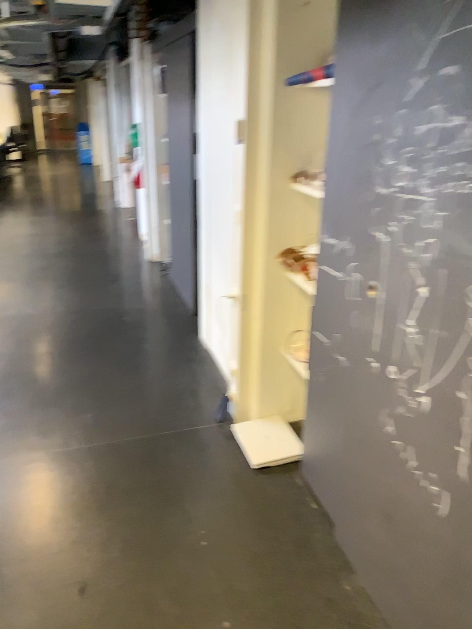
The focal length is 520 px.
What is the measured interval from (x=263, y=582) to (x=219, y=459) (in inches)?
28.0

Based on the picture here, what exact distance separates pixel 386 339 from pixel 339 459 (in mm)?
633

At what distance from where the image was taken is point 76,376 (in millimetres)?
3193

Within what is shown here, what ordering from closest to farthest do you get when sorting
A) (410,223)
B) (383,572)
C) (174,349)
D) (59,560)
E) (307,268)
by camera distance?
(410,223), (383,572), (59,560), (307,268), (174,349)

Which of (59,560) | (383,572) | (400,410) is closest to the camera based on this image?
(400,410)

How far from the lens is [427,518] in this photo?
1421mm

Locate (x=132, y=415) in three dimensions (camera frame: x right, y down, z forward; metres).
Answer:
(-0.55, 0.58, 2.81)

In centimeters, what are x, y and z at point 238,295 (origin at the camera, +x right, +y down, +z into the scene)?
(2, -6, 256)

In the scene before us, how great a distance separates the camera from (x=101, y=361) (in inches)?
133

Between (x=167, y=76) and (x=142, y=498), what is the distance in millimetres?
3541

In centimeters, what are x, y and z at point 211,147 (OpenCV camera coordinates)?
(-14, -95, 308)

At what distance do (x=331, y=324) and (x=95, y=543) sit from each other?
1.22m

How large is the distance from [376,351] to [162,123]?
385 cm

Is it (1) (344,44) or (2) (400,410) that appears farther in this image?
(1) (344,44)

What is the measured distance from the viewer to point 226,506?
2.18m

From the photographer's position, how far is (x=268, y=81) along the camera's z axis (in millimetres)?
2143

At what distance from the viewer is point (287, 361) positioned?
261 centimetres

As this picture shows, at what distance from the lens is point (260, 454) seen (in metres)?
2.46

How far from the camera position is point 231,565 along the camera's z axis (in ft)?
6.24

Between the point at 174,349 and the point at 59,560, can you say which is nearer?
the point at 59,560

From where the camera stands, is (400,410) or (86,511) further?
(86,511)

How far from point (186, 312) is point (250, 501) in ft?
7.17

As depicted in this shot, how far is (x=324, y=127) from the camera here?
227cm
